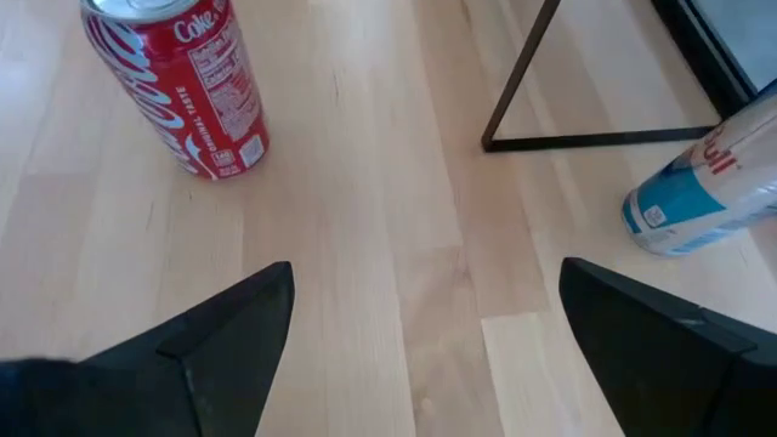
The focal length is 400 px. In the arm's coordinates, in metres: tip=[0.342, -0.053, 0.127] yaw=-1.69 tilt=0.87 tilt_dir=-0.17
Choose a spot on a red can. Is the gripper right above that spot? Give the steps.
Red can: pixel (168, 44)
Going straight down, the gripper lands at: (394, 364)
Error right in the image ≈ -0.105 m
Error up in the image ≈ 0.109 m
Image right, in the arm's axes = (cos(yaw), sin(yaw)) = (cos(-1.69), sin(-1.69)) = (-0.119, -0.993)
Image up, in the arm's axes = (-sin(yaw), cos(yaw)) = (0.993, -0.119)
Move = error right × image right + error up × image up = -0.105 × (-0.119, -0.993) + 0.109 × (0.993, -0.119) = (0.121, 0.091) m
New position = tip + move = (0.342, -0.053) + (0.121, 0.091) = (0.463, 0.038) m
Distance to move = √(0.121² + 0.091²) = 0.151 m
Lined up (within 0.02 m)? 0.151 ≥ 0.02, so no
